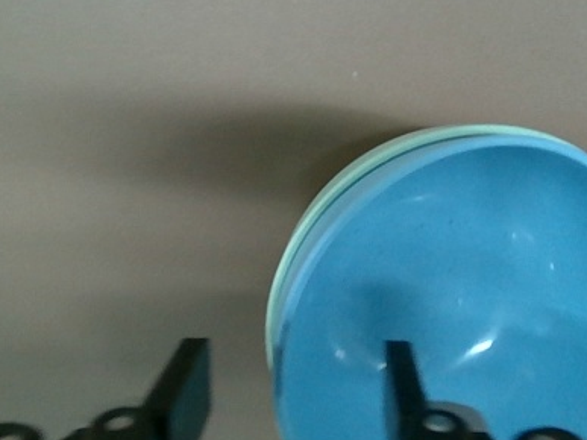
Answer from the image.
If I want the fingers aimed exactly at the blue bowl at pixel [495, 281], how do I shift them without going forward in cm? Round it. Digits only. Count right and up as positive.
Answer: +7, +1
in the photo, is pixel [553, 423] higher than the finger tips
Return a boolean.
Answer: False
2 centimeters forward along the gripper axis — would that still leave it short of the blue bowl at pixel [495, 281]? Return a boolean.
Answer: True
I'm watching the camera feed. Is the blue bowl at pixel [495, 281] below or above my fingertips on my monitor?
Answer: Above
